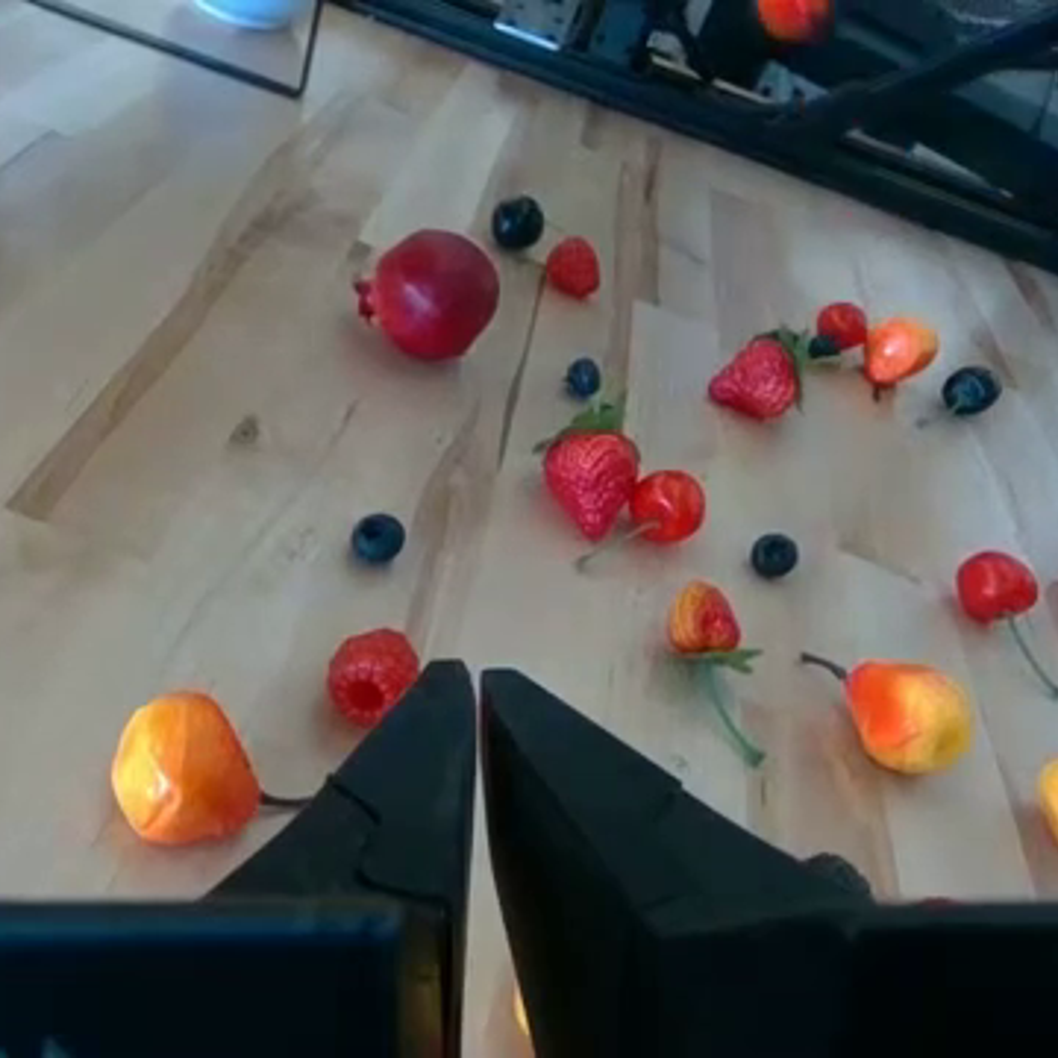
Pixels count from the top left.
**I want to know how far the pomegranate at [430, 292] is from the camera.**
~36.0 cm

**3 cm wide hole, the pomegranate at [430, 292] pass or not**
no

